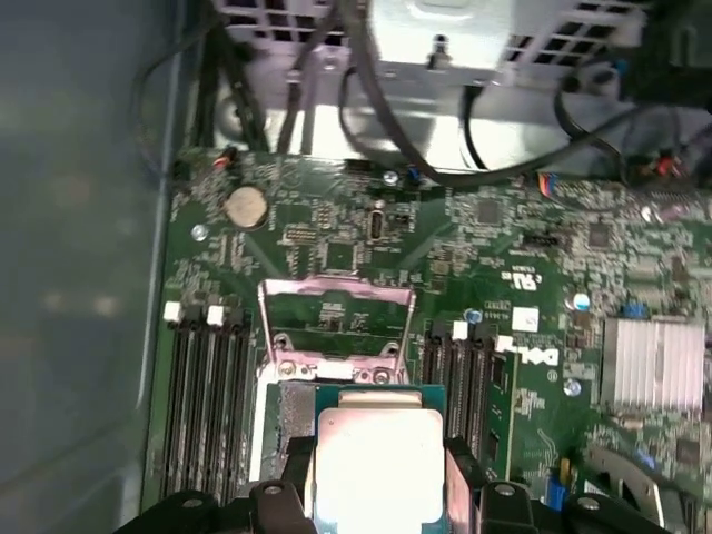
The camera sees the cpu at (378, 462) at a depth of 0.14 metres.
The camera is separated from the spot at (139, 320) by 0.21 metres.
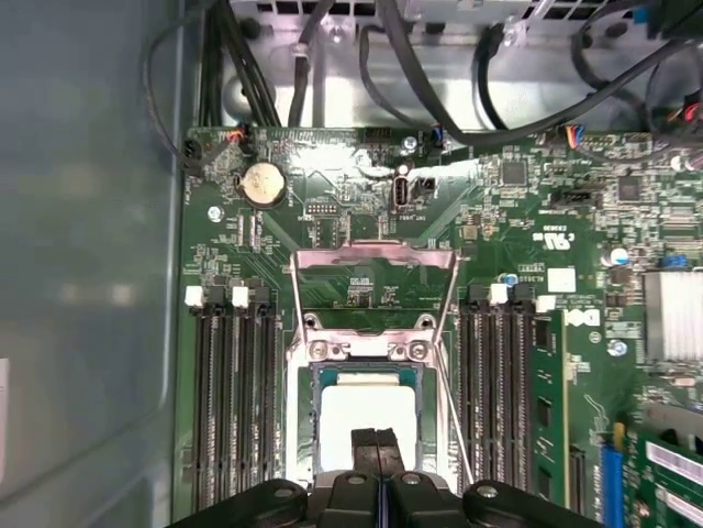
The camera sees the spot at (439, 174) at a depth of 0.21 metres.
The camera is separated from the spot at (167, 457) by 0.20 metres.
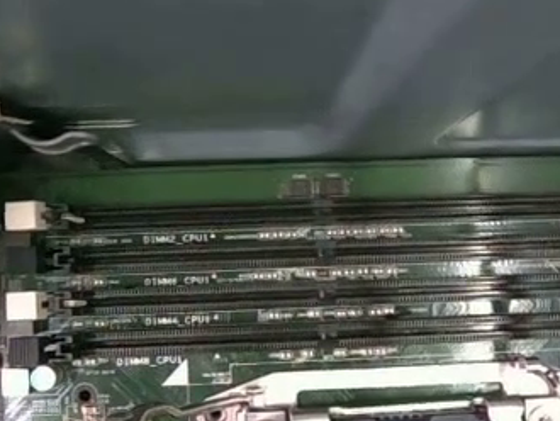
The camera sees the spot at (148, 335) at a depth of 0.16 metres.
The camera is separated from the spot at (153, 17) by 0.10 metres.
